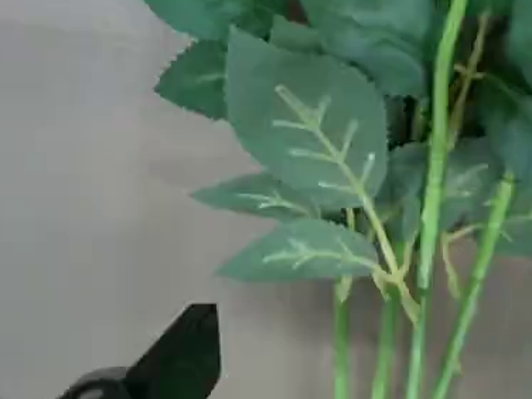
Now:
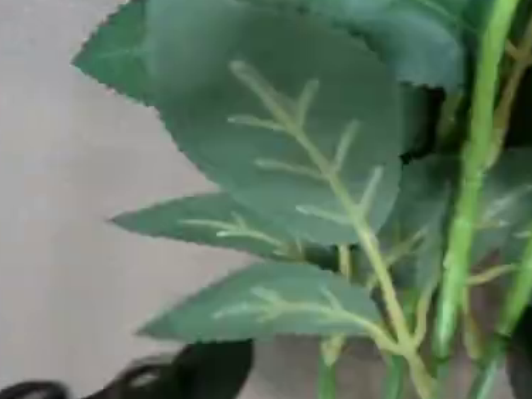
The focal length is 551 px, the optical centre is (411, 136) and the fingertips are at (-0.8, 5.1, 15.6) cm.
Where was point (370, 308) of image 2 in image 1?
[371, 252]
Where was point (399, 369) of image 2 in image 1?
[393, 300]
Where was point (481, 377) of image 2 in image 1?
[463, 309]
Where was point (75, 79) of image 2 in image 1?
[152, 101]
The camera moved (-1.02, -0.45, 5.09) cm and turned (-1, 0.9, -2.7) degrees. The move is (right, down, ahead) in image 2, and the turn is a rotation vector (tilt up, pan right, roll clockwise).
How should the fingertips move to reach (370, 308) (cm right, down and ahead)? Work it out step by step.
Match in image 1: (371, 252)
Lens distortion: small
With the camera's turn undone = (371, 252) rotated by (1, -0.9, 2.7) degrees = (357, 240)
Shift in y = 240 - 308 = -68 px
Pixels from centre = 240 - 136 = 104 px
Depth = (focal length * move down - pixels from centre * move ahead) / shift = (551 * (-0.45) - 104 * 5.09) / (-68) = (-247.95 - 529.36) / (-68) = -777.31 / (-68) = 11.4 cm
Right of the camera = (x - centre x) * depth / focal length = (370 - 411) * 11.4 / 551 = -0.8 cm
Down from the camera = (y - centre y) * depth / focal length = (308 - 136) * 11.4 / 551 = 3.6 cm
Offset = (right, down, depth) - fingertips = (-0.8, 3.6, 11.4) - (-0.8, 5.1, 15.6) = (0.0, -1.5, -4.2) cm
Between the fingers? no
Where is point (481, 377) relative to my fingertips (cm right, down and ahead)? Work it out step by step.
Match in image 1: (463, 309)
Lens distortion: small
With the camera's turn undone = (463, 309) rotated by (1, -0.9, 2.7) degrees = (446, 300)
Shift in y = 300 - 377 = -77 px
Pixels from centre = 300 - 136 = 164 px
Depth = (focal length * move down - pixels from centre * move ahead) / shift = (551 * (-0.45) - 164 * 5.09) / (-77) = (-247.95 - 834.76) / (-77) = -1082.71 / (-77) = 14.1 cm
Right of the camera = (x - centre x) * depth / focal length = (481 - 411) * 14.1 / 551 = 1.8 cm
Down from the camera = (y - centre y) * depth / focal length = (377 - 136) * 14.1 / 551 = 6.2 cm
Offset = (right, down, depth) - fingertips = (1.8, 6.2, 14.1) - (-0.8, 5.1, 15.6) = (2.6, 1.1, -1.5) cm
Between the fingers? maybe
